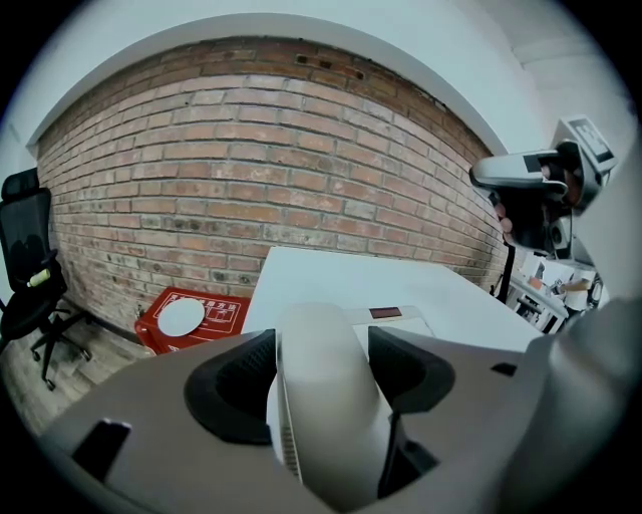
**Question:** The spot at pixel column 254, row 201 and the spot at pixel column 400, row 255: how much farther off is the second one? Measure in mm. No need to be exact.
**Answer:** 179 mm farther.

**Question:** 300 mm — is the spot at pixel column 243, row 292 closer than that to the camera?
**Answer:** no

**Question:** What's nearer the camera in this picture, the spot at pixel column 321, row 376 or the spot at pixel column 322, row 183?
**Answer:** Closer: the spot at pixel column 321, row 376

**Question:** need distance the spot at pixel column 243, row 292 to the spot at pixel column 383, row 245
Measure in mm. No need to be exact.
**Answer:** It's about 556 mm.

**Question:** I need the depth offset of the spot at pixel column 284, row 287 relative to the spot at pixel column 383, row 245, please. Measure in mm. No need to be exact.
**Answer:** -267 mm, approximately.

